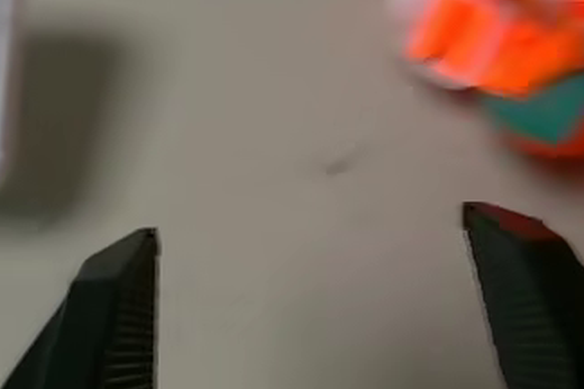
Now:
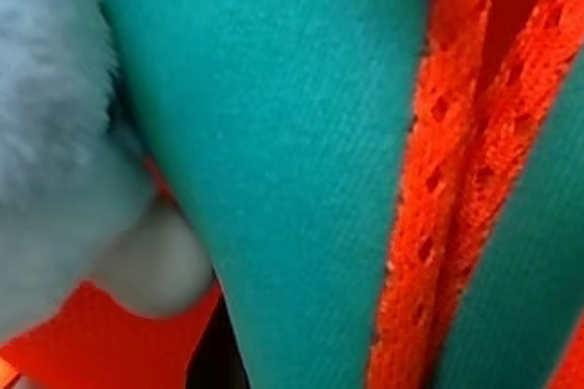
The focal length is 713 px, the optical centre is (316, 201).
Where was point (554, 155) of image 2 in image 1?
out of view
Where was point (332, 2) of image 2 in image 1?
out of view
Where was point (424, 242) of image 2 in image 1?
out of view
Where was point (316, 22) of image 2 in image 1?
out of view
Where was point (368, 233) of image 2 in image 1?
out of view
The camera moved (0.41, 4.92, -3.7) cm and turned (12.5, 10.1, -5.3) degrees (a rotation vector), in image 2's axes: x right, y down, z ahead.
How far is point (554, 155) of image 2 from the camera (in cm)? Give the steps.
In image 1: out of view, so can't triangulate
Depth by eye ~ 6.8 cm
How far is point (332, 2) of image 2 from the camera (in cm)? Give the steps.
In image 1: out of view, so can't triangulate
Depth by eye ~ 6.4 cm
